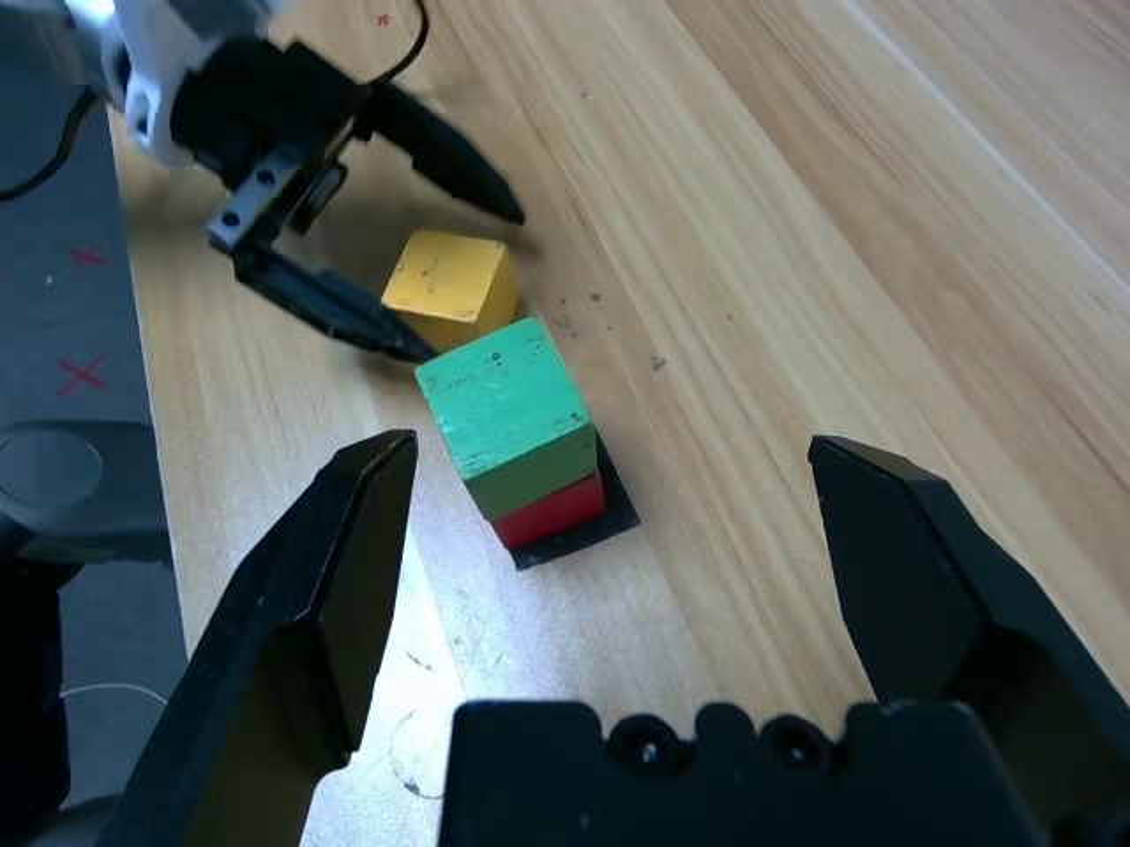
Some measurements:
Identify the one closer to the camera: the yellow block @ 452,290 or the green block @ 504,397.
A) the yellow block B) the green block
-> B) the green block
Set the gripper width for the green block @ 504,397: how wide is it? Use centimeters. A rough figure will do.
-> 4 centimetres.
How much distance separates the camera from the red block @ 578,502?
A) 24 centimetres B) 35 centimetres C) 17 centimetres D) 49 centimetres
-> A) 24 centimetres
